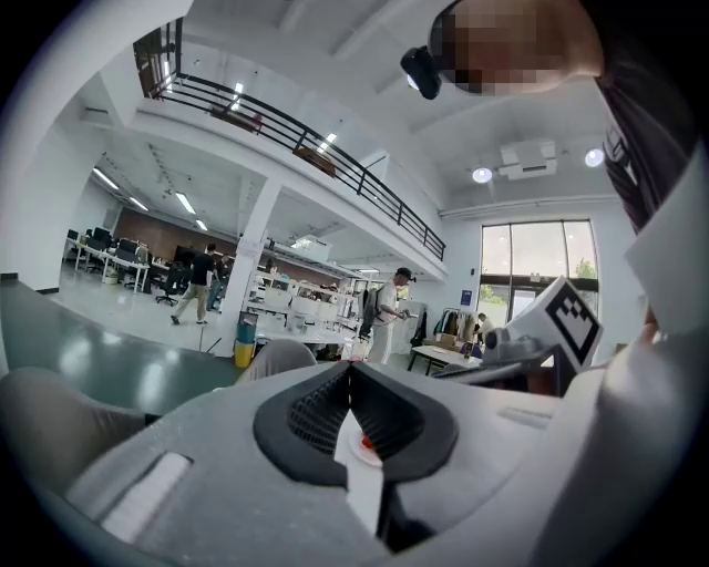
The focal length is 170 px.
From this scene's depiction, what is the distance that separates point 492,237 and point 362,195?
426.0cm

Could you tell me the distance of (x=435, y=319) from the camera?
4.718 meters

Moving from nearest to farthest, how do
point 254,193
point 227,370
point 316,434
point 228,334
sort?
point 316,434 → point 227,370 → point 228,334 → point 254,193

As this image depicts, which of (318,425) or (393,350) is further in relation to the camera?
(393,350)

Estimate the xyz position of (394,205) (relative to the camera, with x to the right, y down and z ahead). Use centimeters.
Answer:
(92.1, -168.7, 344.4)

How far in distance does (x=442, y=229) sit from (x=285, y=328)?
18.180ft

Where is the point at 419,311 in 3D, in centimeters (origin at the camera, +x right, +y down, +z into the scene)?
(206.1, 93.8, 496.9)

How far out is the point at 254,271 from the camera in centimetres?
189.4

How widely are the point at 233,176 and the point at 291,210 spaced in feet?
3.923

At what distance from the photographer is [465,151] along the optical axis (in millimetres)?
3131

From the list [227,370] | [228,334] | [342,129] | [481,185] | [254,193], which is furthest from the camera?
[481,185]

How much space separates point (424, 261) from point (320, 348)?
3248 millimetres

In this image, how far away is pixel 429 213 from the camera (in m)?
4.615

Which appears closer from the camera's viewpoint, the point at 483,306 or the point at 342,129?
the point at 342,129

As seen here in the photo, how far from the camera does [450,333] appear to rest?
404.7 cm

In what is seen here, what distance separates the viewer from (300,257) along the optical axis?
245.4 centimetres

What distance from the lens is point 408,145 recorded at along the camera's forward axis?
11.516 feet

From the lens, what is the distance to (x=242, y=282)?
177.1cm

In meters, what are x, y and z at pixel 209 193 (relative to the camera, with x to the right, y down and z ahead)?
(-2.959, -1.835, 2.588)

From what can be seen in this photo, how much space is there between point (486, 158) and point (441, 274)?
3469mm

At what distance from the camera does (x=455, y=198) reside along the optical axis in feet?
15.726

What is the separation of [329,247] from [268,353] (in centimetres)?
199.4

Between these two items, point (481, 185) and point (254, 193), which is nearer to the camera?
point (254, 193)
